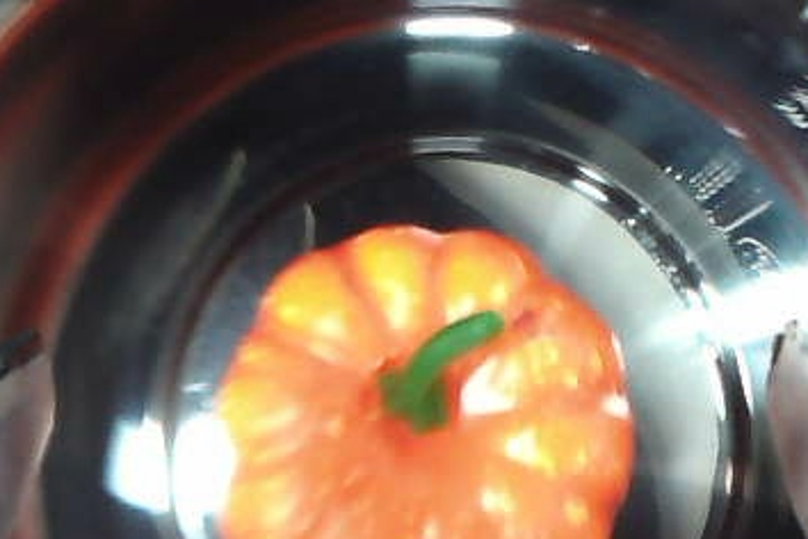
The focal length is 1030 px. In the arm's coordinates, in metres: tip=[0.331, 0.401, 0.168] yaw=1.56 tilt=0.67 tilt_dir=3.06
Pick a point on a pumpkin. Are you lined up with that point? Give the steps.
Pumpkin: pixel (425, 435)
Spot straight below the gripper: (403, 376)
Gap right in the image ≈ 0.004 m
Gap up in the image ≈ -0.008 m
Image right, in the arm's axes = (cos(yaw), sin(yaw)) = (cos(1.56), sin(1.56)) = (0.011, 1.000)
Image up, in the arm's axes = (-sin(yaw), cos(yaw)) = (-1.000, 0.011)
Move = gap right × image right + gap up × image up = 0.004 × (0.011, 1.000) + (-0.008) × (-1.000, 0.011) = (0.008, 0.004) m
Target = tip + move = (0.331, 0.401) + (0.008, 0.004) = (0.339, 0.405) m
Length of the move = √(0.008² + 0.004²) = 0.009 m
Lined up (within 0.02 m)? 0.009 < 0.02, so yes
